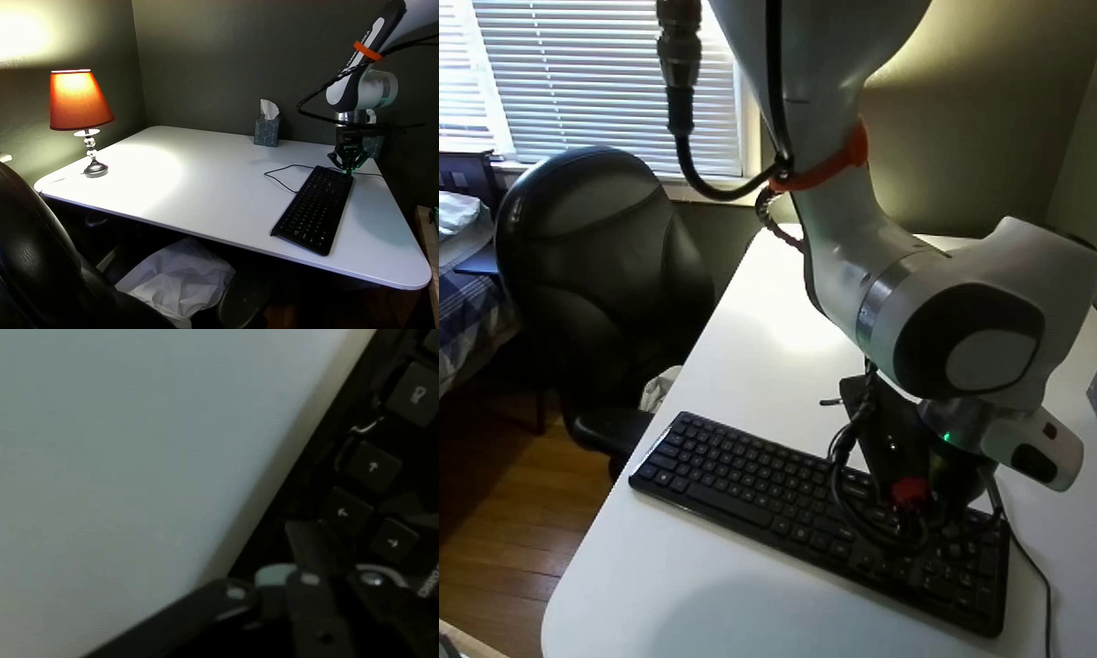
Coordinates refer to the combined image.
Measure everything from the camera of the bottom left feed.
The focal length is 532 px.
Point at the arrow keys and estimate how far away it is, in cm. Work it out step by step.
Pixel: (370, 466)
Endpoints: (352, 453), (393, 480)
Span in pixels = sqrt((393 - 352)^2 + (480 - 453)^2) = 49 px
Real span: about 1.7 cm
Distance from the camera = focal length * real span / span in pixels = 532 * 1.7 / 49 = 18.5 cm
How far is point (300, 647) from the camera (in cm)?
9.4
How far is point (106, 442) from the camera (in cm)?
21.6
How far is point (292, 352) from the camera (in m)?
0.204
